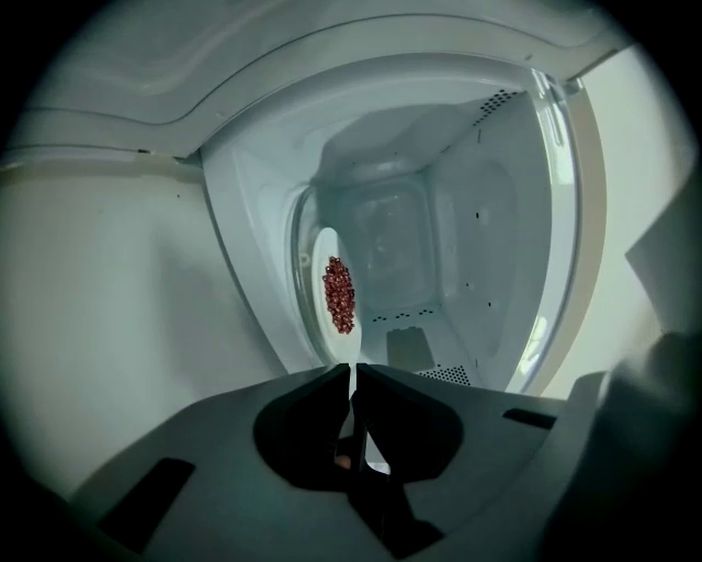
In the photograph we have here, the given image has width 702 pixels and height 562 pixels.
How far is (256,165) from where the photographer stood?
0.08 metres

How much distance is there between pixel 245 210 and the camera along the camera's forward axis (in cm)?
8.3

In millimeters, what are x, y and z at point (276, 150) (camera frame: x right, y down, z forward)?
(-51, -90, 90)

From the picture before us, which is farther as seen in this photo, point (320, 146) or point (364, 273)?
point (364, 273)

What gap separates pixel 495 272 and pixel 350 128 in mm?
219

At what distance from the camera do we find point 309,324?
12.4 cm

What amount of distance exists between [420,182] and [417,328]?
27.3 centimetres

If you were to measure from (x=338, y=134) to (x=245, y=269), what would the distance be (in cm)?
14.8

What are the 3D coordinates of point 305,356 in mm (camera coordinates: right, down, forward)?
(-38, 61, 129)

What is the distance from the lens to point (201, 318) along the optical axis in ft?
0.27

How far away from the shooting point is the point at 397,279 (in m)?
0.34

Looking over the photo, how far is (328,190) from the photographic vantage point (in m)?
0.23

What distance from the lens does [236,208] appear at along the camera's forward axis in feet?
0.27

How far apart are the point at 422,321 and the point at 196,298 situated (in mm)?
335

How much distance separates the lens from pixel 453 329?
0.877ft

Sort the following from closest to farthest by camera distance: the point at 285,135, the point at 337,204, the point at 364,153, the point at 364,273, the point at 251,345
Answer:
the point at 285,135, the point at 251,345, the point at 364,153, the point at 337,204, the point at 364,273

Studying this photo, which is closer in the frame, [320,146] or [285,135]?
[285,135]

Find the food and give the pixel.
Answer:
(338, 293)

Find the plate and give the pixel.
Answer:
(326, 244)
